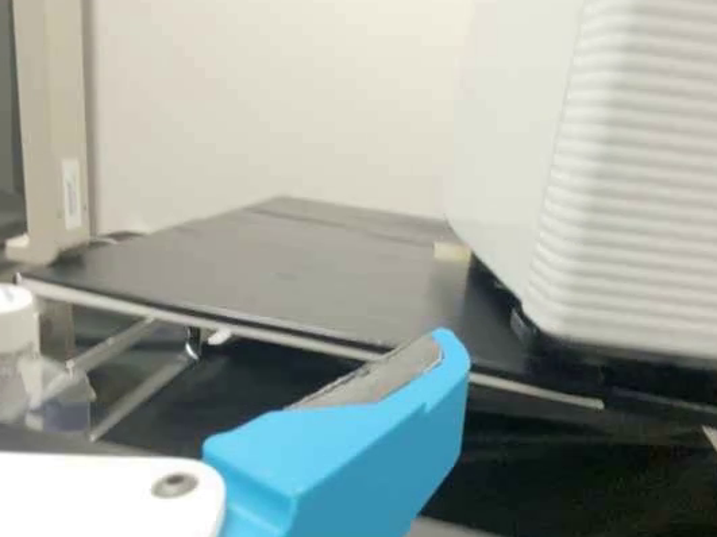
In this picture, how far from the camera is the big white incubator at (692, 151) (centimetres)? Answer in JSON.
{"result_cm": 26.1}
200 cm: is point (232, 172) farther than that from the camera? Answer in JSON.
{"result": false}
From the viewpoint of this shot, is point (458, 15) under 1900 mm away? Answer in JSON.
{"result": true}
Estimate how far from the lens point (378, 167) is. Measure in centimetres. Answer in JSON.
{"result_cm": 105.7}
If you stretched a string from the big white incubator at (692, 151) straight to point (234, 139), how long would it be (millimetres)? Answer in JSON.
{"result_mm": 941}
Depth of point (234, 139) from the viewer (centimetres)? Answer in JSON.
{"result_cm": 110.7}
